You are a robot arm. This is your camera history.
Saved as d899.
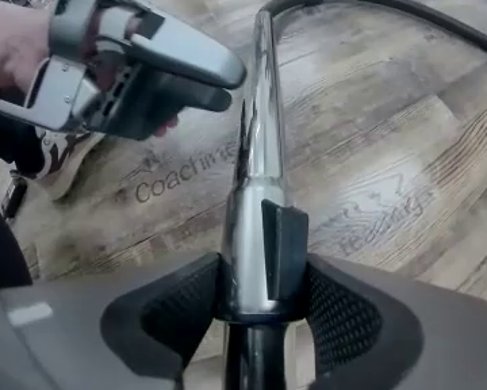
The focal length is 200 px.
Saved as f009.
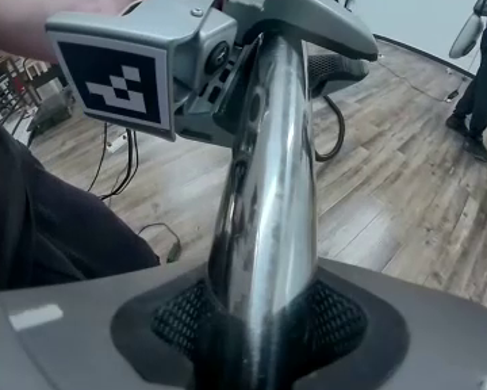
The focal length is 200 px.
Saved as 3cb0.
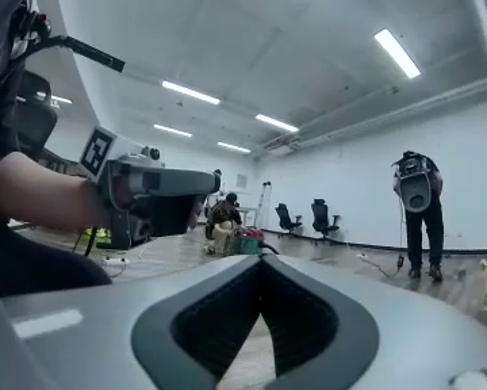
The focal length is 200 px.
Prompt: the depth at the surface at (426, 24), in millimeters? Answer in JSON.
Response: {"estimate_mm": 1741}

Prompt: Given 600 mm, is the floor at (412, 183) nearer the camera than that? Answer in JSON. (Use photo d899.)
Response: {"estimate": true}

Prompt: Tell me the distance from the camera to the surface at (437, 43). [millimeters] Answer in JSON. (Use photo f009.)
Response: {"estimate_mm": 1897}

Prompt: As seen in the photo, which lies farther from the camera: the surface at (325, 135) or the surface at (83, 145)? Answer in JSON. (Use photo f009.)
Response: {"estimate": "surface at (83, 145)"}

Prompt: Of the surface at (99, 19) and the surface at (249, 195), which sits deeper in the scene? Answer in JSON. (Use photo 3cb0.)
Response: {"estimate": "surface at (249, 195)"}

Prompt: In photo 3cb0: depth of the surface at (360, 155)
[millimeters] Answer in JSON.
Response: {"estimate_mm": 4396}

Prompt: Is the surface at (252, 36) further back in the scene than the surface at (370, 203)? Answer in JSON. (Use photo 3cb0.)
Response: {"estimate": false}

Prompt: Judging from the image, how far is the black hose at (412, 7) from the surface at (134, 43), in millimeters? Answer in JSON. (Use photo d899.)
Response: {"estimate_mm": 612}

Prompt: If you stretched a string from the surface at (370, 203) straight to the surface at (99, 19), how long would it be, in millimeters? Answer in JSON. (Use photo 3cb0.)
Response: {"estimate_mm": 6225}

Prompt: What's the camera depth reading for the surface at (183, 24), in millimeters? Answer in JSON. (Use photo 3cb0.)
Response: {"estimate_mm": 2635}

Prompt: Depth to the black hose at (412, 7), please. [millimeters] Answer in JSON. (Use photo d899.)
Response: {"estimate_mm": 273}

